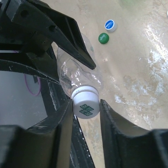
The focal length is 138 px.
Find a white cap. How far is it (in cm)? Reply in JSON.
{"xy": [86, 106], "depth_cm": 13.9}
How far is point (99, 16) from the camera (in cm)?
41.5
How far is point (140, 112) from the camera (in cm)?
32.6
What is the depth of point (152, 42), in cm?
32.7
